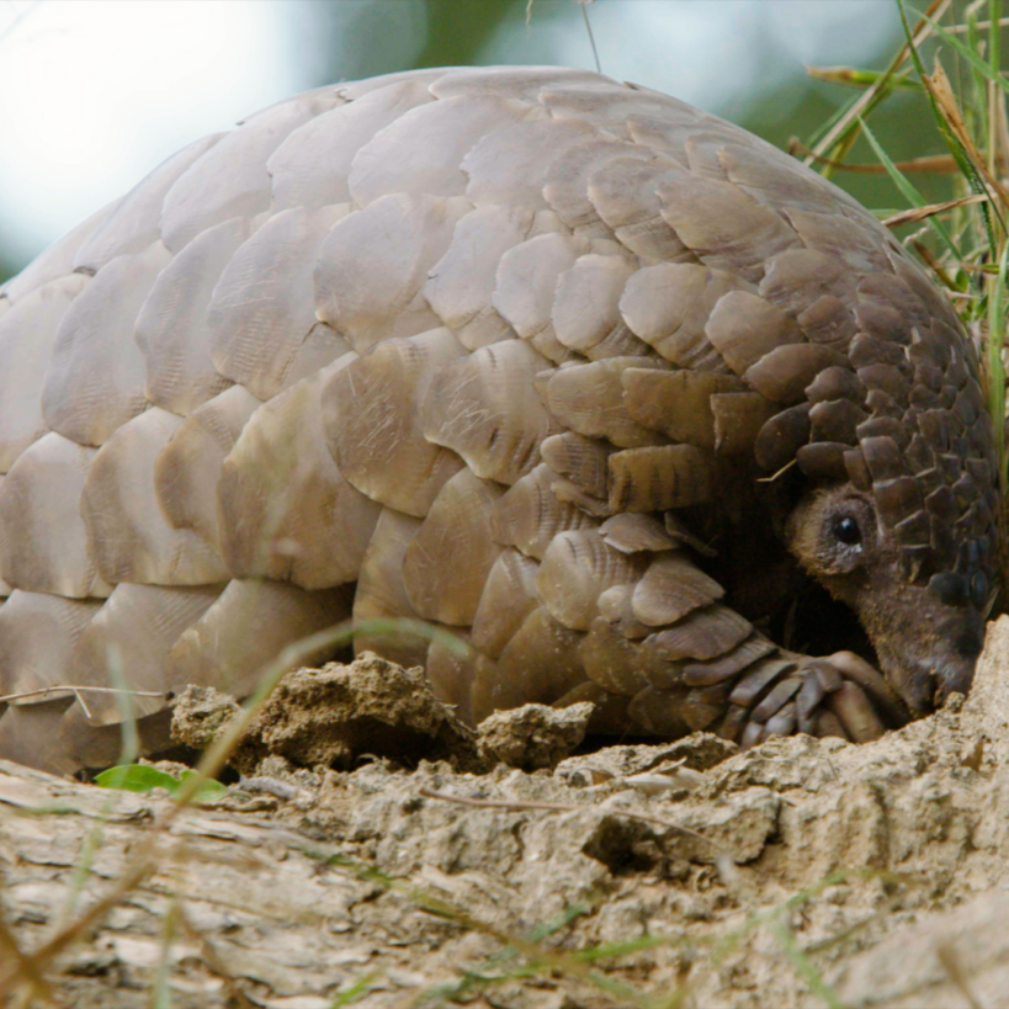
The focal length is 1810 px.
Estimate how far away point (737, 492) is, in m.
0.513
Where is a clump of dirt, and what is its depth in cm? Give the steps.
Position in the image: (336, 721)
Edge pixels: (175, 718), (473, 733)
Apparent span = √((473 − 175)² + (733 − 718)²) = 298 px
Physical span ≈ 7.5 cm
Distance = focal length × physical span ÷ apparent span = 1810 × 7.5 ÷ 298 = 45.6 cm
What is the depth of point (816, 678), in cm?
49.9
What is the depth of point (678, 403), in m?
0.498
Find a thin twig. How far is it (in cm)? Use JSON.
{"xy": [21, 696], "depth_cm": 47.2}
